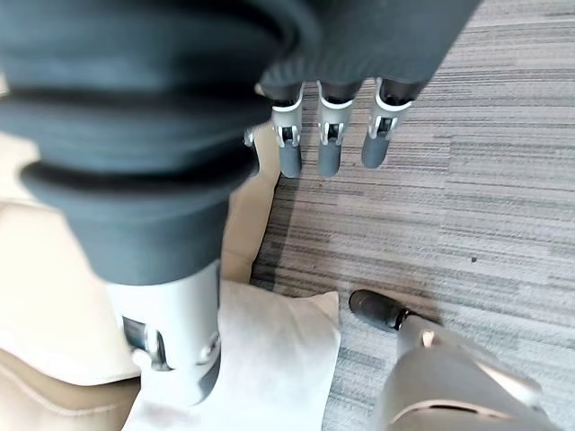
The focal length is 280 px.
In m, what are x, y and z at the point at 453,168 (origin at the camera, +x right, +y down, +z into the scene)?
(0.393, -0.137, 0.625)

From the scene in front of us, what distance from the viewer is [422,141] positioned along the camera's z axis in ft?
2.17

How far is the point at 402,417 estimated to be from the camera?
0.21 meters

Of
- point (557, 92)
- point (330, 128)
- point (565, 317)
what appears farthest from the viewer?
point (557, 92)

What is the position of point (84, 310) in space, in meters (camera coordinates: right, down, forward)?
(-0.254, 0.107, 0.385)

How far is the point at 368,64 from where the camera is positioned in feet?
0.23

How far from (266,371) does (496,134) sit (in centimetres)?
67.0

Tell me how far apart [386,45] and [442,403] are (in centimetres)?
24.6

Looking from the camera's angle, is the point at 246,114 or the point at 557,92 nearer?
the point at 246,114

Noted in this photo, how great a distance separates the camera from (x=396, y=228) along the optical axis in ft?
2.07

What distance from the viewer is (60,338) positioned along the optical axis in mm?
384

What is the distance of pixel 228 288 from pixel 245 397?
13.3 centimetres

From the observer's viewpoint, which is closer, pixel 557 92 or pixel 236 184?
pixel 236 184

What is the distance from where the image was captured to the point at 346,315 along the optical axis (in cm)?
62.1

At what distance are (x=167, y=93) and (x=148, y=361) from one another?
7.6cm

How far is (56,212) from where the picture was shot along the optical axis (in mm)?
443

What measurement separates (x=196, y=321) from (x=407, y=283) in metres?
0.60

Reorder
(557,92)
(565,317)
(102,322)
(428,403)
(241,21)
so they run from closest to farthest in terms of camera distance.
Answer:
(241,21), (428,403), (102,322), (565,317), (557,92)

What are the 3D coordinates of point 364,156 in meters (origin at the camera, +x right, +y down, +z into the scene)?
(0.055, -0.045, 0.174)

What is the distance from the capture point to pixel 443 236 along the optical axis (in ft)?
1.96

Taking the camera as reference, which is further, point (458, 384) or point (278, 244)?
point (278, 244)

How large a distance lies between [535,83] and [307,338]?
28.69 inches

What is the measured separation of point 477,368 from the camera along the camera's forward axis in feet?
0.92
